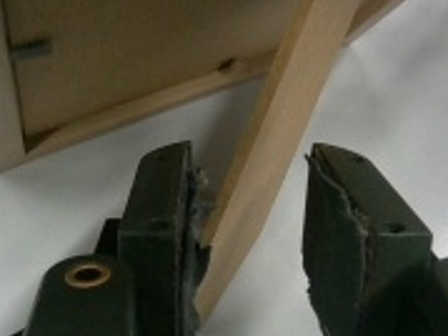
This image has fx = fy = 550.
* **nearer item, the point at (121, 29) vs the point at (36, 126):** point at (121, 29)
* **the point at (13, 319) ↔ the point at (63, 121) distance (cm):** 5
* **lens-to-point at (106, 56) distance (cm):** 11
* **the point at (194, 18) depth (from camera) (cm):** 11
